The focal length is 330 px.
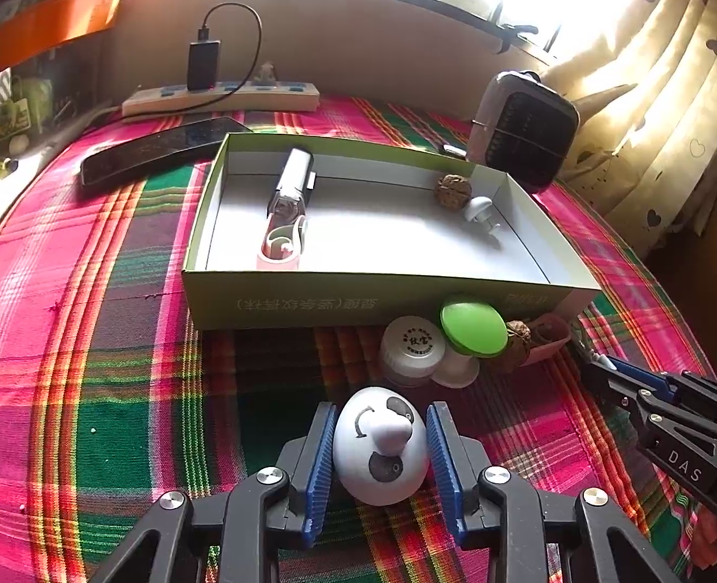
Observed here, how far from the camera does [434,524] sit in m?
0.100

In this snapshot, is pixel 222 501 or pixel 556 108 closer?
pixel 222 501

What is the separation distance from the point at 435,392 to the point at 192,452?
10.6cm

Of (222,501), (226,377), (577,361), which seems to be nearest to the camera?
(222,501)

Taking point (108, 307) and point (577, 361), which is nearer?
point (108, 307)

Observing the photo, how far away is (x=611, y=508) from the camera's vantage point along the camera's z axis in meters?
0.048

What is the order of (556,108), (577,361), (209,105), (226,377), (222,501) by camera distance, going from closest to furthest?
1. (222,501)
2. (226,377)
3. (577,361)
4. (556,108)
5. (209,105)

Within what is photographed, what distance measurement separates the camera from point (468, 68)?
481mm

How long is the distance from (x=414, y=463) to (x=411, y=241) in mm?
146

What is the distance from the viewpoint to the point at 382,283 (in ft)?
0.442

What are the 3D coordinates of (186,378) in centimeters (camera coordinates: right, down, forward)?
(-7.1, 3.4, 12.1)

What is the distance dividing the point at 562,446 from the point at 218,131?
35.2 cm

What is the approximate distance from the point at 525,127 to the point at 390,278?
0.924 ft

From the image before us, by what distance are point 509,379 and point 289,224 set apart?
0.142m

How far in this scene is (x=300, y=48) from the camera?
1.406 ft

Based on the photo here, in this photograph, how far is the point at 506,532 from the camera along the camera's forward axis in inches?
1.96

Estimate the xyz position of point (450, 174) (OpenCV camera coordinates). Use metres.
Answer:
(0.076, -0.101, 0.263)

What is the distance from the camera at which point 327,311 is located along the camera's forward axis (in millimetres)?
142

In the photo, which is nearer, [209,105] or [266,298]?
[266,298]

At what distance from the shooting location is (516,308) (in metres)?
0.170

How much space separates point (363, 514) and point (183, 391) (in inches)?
3.34

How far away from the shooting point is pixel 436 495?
0.357 feet

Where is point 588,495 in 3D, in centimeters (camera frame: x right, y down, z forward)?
(5.5, 4.8, 5.4)
